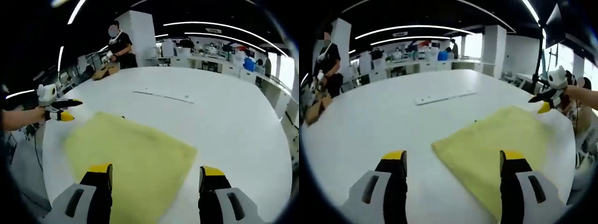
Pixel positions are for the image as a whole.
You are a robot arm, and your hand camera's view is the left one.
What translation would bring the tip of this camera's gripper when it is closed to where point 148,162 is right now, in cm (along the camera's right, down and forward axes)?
(-2.1, 2.4, 4.6)

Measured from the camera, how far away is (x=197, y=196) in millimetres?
113

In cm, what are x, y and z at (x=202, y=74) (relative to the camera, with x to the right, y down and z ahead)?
(34.3, -32.2, 58.9)

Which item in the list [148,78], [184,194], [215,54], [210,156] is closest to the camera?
[184,194]

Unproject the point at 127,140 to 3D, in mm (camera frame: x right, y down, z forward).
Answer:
(-63, 47, 224)

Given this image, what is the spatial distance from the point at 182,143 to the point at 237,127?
0.174 meters

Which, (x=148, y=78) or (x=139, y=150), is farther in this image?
(x=148, y=78)

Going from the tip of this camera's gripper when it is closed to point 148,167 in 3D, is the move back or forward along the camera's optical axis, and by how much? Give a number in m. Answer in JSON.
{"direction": "forward", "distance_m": 0.038}

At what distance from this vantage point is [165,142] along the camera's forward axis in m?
0.207

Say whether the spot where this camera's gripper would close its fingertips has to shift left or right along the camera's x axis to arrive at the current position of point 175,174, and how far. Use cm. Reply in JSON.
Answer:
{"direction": "right", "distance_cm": 2.6}

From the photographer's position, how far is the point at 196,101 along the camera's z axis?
0.321 metres

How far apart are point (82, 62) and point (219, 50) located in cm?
736.1

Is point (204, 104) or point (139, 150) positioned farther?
point (204, 104)

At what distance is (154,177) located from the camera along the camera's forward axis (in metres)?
0.149

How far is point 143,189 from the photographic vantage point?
13.6 cm

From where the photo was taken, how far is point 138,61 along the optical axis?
2277 mm

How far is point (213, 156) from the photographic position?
16.4cm

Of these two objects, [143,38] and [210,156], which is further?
[143,38]

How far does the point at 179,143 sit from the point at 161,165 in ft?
0.204

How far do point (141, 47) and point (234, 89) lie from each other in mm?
2690

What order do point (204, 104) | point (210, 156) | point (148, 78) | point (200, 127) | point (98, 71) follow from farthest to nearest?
point (98, 71), point (148, 78), point (204, 104), point (200, 127), point (210, 156)

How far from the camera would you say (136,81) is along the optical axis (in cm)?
59.1

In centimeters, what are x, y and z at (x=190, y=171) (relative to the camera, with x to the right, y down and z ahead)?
(6.6, 9.2, 15.1)

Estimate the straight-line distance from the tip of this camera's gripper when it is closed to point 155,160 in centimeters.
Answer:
5.3

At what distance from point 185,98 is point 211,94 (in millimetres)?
125

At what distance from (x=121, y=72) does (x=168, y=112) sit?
3.398ft

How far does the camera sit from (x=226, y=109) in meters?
0.271
